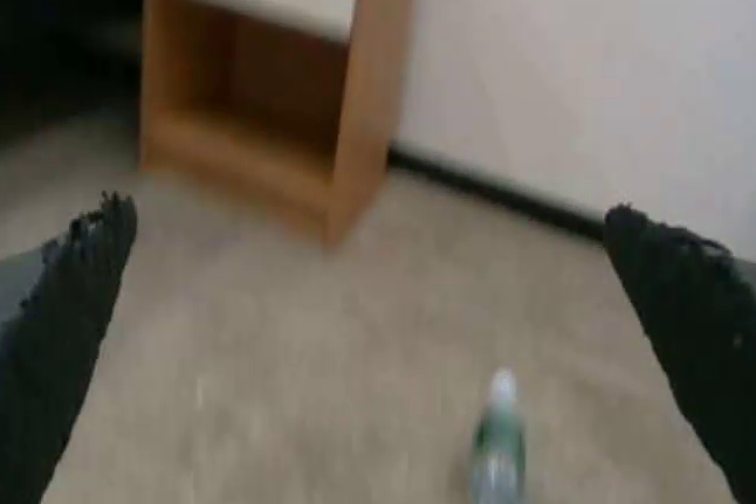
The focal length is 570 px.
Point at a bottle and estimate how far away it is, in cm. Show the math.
Pixel: (497, 453)
Endpoints: (472, 446), (526, 448)
Apparent size = √((526 − 472)² + (448 − 446)²) = 54 px
Real size ≈ 5.6 cm
Distance from the camera = focal length × real size ÷ apparent size = 570 × 5.6 ÷ 54 = 59.1 cm
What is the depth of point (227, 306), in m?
0.800
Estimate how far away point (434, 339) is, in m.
0.828
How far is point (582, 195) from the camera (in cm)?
116.3
